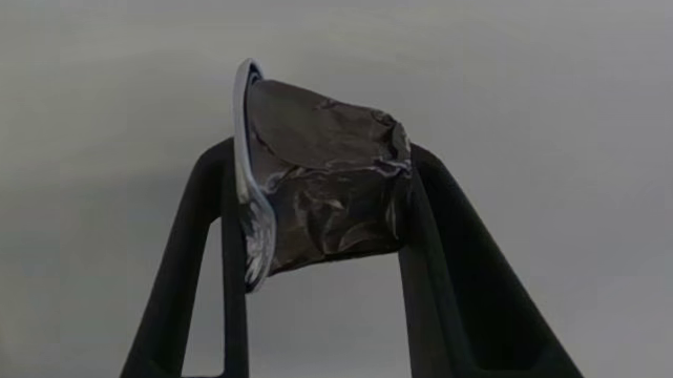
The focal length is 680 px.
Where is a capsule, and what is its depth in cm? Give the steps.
Location: (323, 189)
Edges: (237, 181), (410, 176)
Apparent span = √((410 − 237)² + (181 − 176)²) = 173 px
Physical span ≈ 2.6 cm
Depth = focal length × physical span ÷ apparent span = 680 × 2.6 ÷ 173 = 10.2 cm
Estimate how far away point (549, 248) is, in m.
0.167
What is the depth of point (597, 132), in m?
0.155
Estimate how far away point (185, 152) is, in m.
0.156
